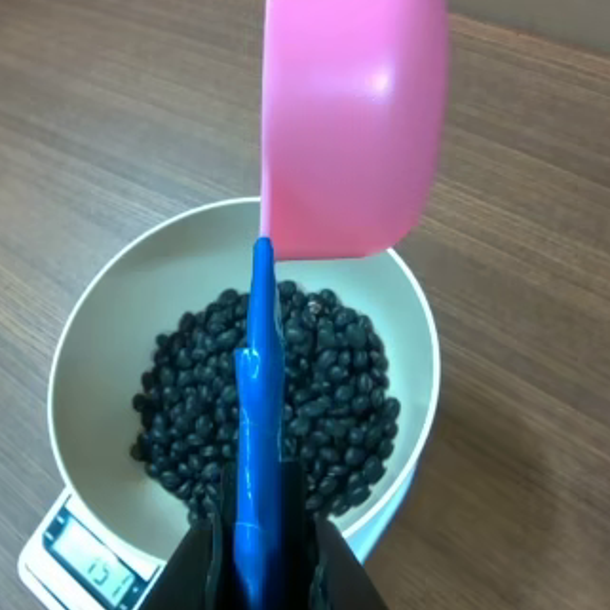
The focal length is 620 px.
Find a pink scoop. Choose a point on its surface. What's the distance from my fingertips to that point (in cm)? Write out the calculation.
Where the fingertips would meet: at (265, 550), depth ≈ 9.5 cm
Pink scoop: at (356, 33), depth ≈ 10.4 cm
Forward = object depth − fingertip depth = 10.4 − 9.5 = 0.9 cm
Right of the fingertips ≈ 1.5 cm
Down from the fingertips ≈ -8.4 cm
Straight-line distance = √(forward² + right² + down²) = √(0.9² + 1.5² + (-8.4)²) = 8.6 cm
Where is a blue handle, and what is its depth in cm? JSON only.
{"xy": [259, 360], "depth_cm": 9.6}
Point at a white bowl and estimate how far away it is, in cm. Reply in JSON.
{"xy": [187, 259], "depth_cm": 31.3}
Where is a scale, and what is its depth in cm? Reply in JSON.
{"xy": [90, 580], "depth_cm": 32.0}
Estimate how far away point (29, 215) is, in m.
0.464
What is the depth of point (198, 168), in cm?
44.5
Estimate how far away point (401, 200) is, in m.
0.119
